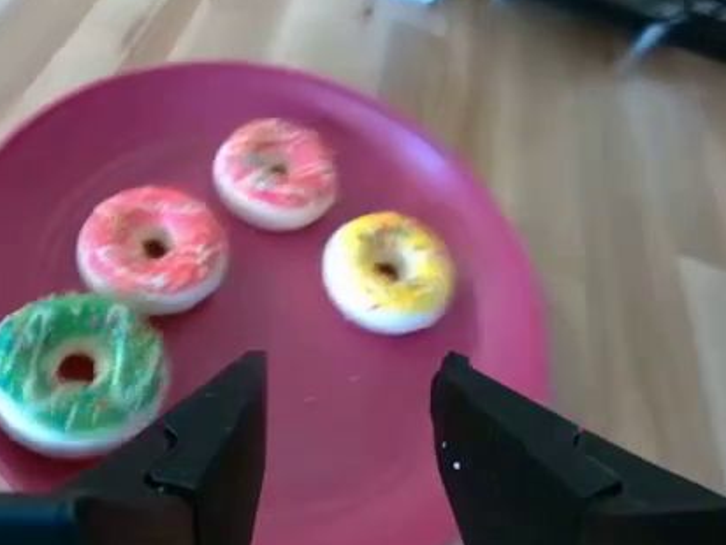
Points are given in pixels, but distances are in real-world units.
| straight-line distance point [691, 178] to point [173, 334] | 304 mm |
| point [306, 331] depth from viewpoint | 205 mm |
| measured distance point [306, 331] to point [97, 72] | 159 mm |
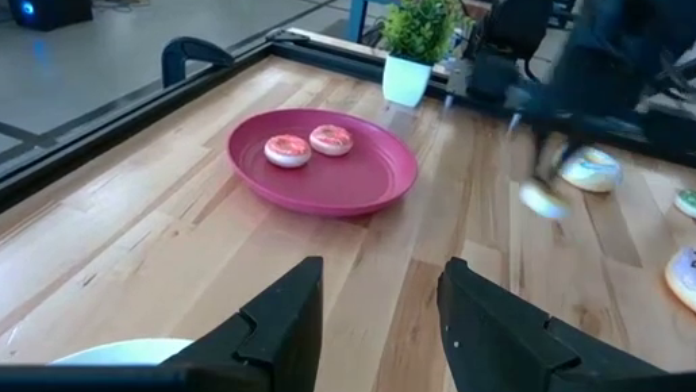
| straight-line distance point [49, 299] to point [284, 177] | 228 mm |
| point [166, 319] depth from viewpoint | 291 mm |
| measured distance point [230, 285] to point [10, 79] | 2980 mm |
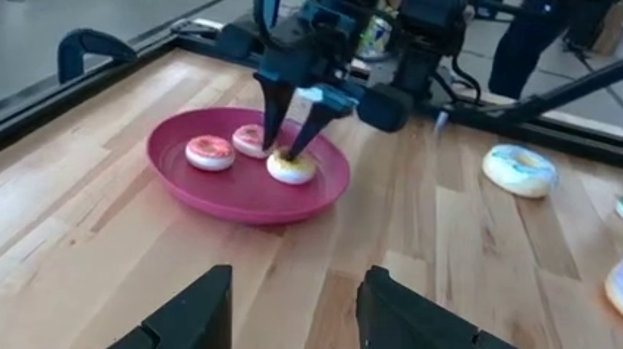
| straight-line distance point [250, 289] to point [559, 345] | 237 mm |
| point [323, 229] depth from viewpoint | 429 mm |
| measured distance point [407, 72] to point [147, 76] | 365 mm |
